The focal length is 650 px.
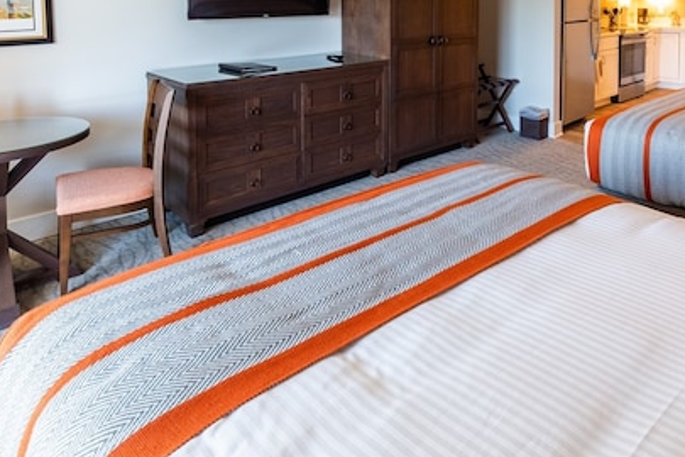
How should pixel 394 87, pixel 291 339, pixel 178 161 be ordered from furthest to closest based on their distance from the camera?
pixel 394 87, pixel 178 161, pixel 291 339

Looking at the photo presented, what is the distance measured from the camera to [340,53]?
5.24 metres

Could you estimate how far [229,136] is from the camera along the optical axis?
408 centimetres

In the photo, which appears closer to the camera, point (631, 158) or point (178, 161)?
point (631, 158)

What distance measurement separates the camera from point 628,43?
25.3 ft

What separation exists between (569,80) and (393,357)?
231 inches

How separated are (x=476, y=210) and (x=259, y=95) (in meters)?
2.53

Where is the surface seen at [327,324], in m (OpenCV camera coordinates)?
(-0.03, 0.19, 1.34)

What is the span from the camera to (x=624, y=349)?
3.97ft

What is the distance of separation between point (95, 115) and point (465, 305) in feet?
11.0

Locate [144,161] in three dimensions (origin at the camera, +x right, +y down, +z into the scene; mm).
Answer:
(-1163, -403, 4027)

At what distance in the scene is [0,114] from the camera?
3.80 metres

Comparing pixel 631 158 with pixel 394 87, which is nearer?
pixel 631 158

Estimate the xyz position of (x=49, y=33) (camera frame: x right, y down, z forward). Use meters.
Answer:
(-1.63, -1.11, 3.84)

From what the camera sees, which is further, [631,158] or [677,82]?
[677,82]

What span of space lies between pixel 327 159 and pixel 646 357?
11.9ft

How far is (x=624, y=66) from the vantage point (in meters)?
7.72

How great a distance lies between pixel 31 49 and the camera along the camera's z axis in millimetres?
3818

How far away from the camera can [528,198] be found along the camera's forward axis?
6.57 feet

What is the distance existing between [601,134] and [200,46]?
8.84 feet

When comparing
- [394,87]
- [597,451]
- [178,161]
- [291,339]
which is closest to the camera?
[597,451]

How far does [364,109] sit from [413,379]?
382cm

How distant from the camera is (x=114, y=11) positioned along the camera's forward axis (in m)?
4.06
